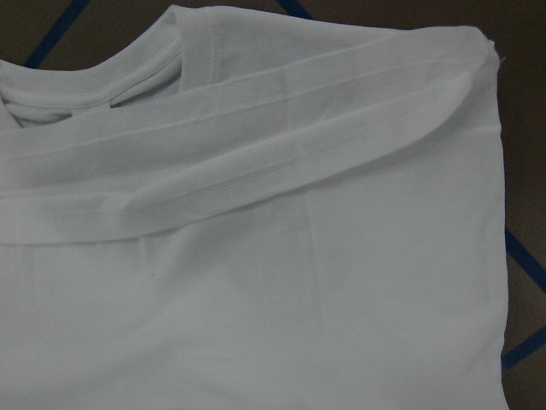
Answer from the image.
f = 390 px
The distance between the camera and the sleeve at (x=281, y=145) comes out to 26.6 centimeters.
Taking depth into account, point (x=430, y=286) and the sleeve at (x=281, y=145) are 13.9 centimeters apart.
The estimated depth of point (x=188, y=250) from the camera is 28.6 centimeters.
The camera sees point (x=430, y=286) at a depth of 26.9 centimeters.
